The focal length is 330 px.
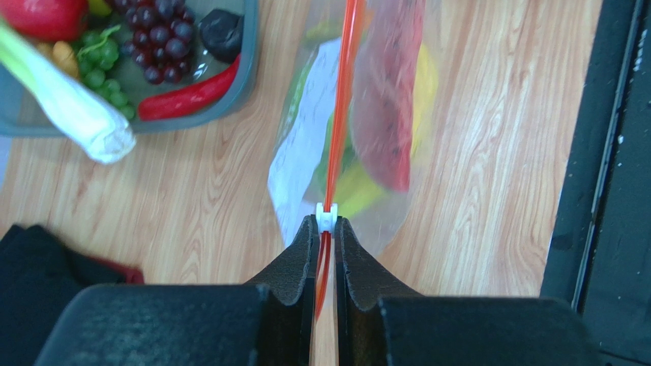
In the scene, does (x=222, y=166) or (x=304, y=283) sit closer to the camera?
(x=304, y=283)

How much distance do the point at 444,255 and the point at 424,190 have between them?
7.1 centimetres

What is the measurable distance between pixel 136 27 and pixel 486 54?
0.375 m

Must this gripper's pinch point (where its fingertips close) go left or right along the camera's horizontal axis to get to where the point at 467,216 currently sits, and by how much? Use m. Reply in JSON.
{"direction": "right", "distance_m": 0.145}

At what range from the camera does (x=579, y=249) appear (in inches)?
12.98

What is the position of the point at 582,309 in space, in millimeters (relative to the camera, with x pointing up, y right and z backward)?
(-122, 249, -322)

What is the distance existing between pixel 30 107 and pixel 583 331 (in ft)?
1.801

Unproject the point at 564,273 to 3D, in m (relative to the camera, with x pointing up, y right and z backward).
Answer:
(-0.088, 0.236, -0.330)

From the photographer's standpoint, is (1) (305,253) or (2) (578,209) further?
(2) (578,209)

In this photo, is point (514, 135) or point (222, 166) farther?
point (222, 166)

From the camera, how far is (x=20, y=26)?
1.128 ft

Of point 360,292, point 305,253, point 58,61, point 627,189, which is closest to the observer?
point 360,292

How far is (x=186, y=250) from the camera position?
0.407 m

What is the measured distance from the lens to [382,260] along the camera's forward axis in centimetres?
36.1

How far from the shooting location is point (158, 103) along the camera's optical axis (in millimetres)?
389

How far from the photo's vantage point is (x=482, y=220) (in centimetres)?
34.3

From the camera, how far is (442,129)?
1.165ft

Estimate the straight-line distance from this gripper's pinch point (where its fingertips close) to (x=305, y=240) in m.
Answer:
0.035

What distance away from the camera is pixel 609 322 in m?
0.315

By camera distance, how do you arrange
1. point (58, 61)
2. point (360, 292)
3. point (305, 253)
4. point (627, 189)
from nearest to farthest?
point (360, 292) → point (305, 253) → point (627, 189) → point (58, 61)

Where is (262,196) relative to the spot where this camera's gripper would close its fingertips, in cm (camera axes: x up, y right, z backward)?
(0.6, -7.9, -24.2)

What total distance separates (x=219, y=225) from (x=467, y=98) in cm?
31.7

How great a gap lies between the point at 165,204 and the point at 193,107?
128mm

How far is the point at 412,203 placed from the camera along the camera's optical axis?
35.7cm

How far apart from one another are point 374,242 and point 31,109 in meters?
0.442

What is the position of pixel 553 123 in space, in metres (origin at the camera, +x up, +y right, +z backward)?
(0.064, 0.228, -0.334)

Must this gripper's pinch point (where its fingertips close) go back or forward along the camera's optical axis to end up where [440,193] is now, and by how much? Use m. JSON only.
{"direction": "forward", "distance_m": 0.203}
